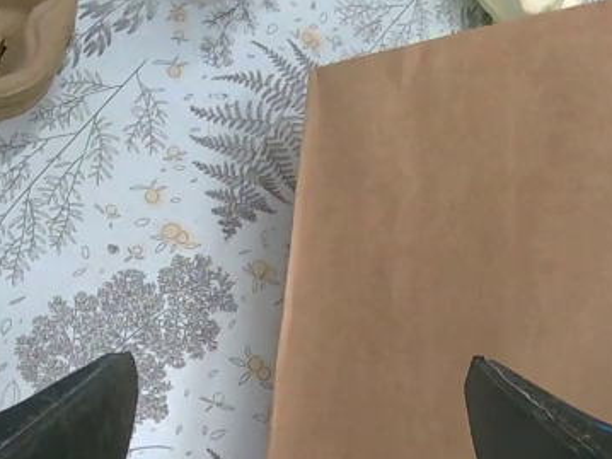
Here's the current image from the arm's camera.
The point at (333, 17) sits 51.1 cm from the camera.
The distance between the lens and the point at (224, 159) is 44.0 cm.
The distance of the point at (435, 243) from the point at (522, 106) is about 6.7 cm.
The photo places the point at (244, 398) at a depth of 39.8 cm.
